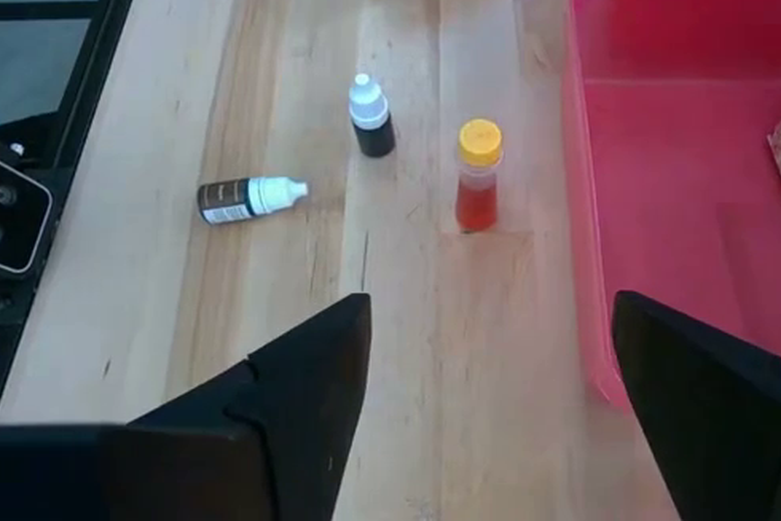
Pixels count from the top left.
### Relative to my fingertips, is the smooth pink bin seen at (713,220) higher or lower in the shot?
The smooth pink bin seen at (713,220) is higher in the shot.

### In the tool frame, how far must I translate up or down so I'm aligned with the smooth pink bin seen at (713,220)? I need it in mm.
Move the gripper 26 mm down.

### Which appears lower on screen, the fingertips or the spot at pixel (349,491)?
In the 2D image, the spot at pixel (349,491) appears lower than the fingertips.

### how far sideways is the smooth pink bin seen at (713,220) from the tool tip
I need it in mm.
It comes to 111 mm to the right.

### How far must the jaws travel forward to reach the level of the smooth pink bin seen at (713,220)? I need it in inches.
Around 5.4 in to go.

